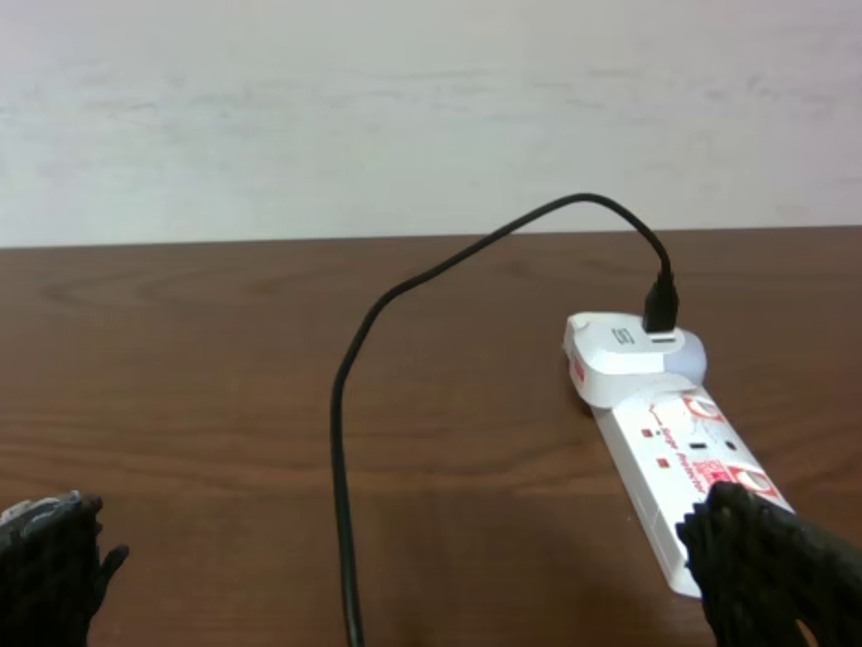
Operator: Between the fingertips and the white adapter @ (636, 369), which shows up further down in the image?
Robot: The fingertips.
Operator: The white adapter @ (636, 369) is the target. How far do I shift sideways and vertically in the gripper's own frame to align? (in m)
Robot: Right: 0.136 m; down: 0.084 m.
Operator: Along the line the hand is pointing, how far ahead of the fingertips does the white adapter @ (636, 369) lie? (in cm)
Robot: 21.5 cm.
